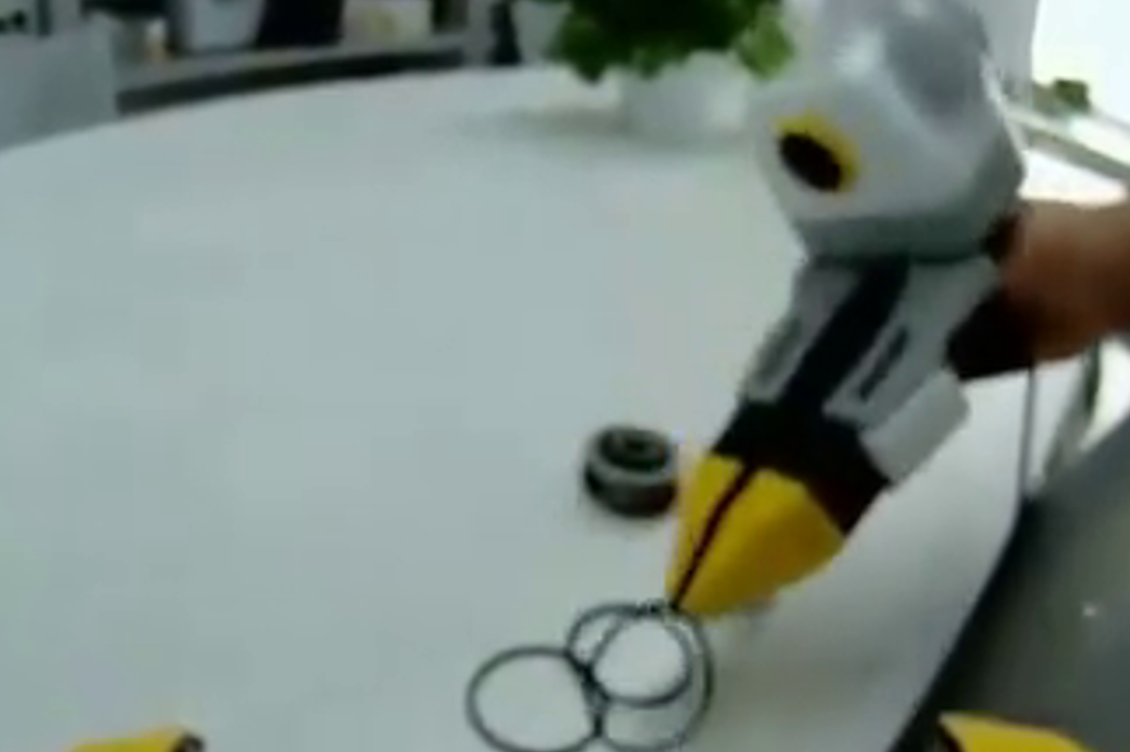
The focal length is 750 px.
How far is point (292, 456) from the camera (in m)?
0.318
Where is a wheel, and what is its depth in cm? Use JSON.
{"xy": [631, 463], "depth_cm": 30.3}
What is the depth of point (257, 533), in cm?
27.4
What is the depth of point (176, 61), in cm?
188.7
